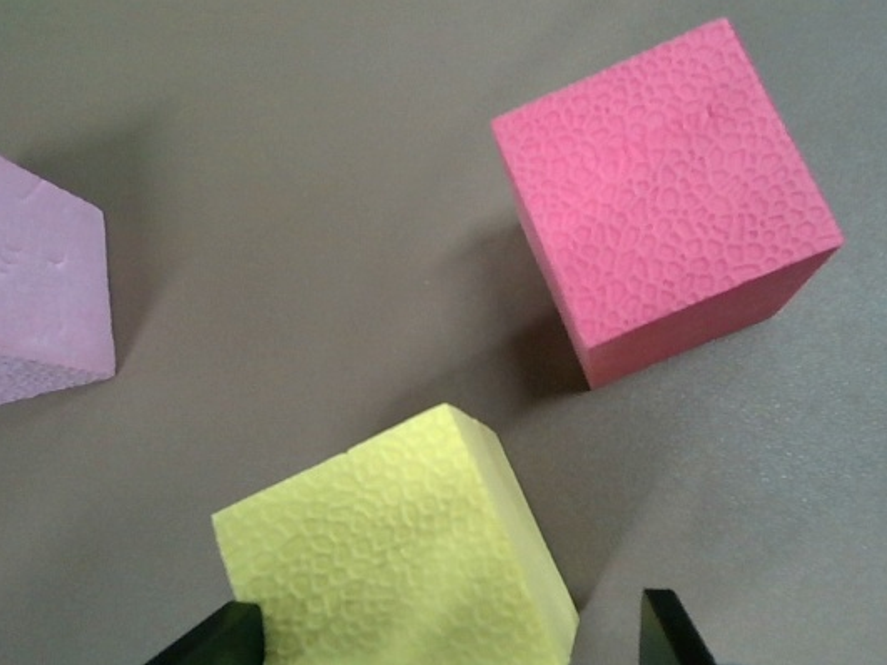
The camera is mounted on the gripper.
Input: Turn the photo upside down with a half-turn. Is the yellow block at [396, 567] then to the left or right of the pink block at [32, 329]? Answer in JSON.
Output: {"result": "left"}
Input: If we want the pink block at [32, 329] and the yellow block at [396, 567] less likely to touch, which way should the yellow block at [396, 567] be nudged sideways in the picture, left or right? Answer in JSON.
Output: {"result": "right"}
